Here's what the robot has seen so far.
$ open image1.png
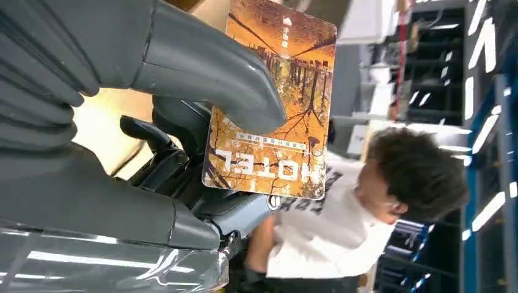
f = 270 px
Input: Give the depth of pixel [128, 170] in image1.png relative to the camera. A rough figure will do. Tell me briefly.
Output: Maybe 43 cm.
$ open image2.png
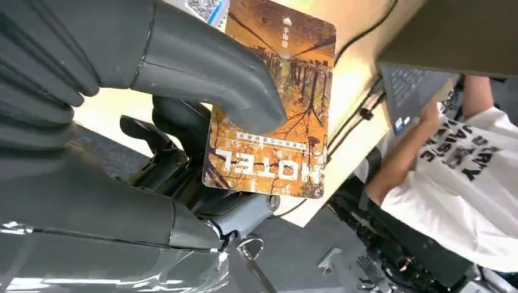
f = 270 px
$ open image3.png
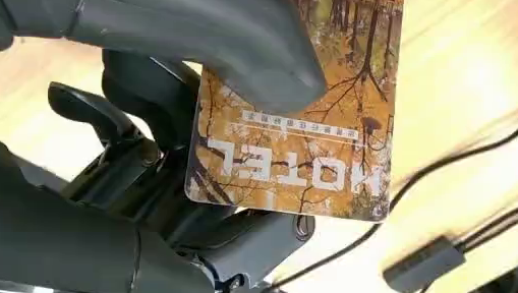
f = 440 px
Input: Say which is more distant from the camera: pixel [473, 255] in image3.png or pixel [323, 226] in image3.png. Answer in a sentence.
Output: It's pixel [473, 255] in image3.png.
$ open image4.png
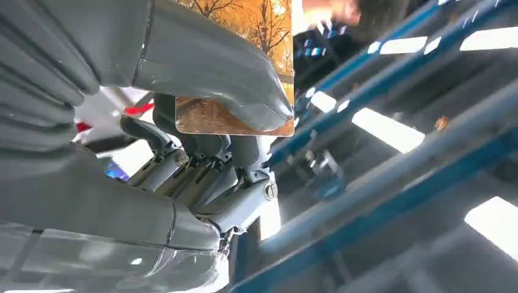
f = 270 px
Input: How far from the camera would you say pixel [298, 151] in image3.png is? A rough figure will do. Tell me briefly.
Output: Somewhere near 12 cm.
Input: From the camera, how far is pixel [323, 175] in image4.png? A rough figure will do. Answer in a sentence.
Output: That's 217 cm.
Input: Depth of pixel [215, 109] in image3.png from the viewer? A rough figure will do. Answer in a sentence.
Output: That's 12 cm.
